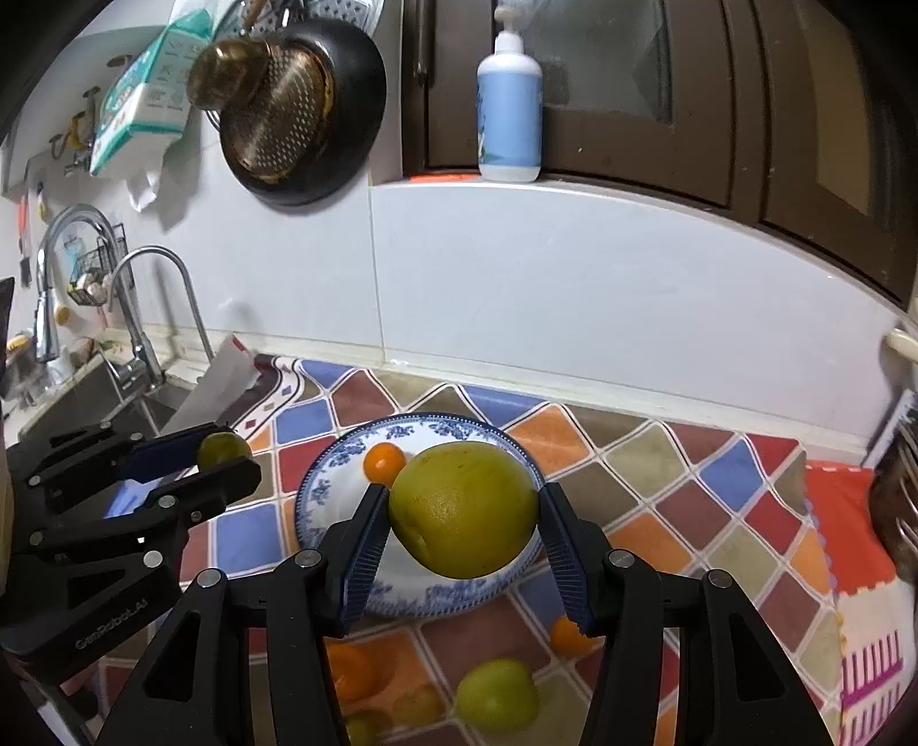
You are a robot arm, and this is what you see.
Query: Planning a pinch grasp on the large yellow-green fruit at 465,508: how wide is it? No need to be exact. Answer in a sentence.
Result: From the image, the width of the large yellow-green fruit at 465,508 is estimated at 49 millimetres.
Query: Report the depth value at the orange fruit at 385,461. No need to be exact. Answer in a sentence.
Result: From where the picture was taken, the orange fruit at 385,461 is about 294 millimetres away.
Query: Let me know the depth of the patterned cloth at 659,487. No need to be exact. Answer in a sentence.
Result: The patterned cloth at 659,487 appears at a camera distance of 305 millimetres.
Query: How far are the patterned cloth at 659,487 and the large yellow-green fruit at 465,508 from each other? No need to be exact. Answer in a sentence.
Result: The estimated distance from the large yellow-green fruit at 465,508 to the patterned cloth at 659,487 is 287 millimetres.
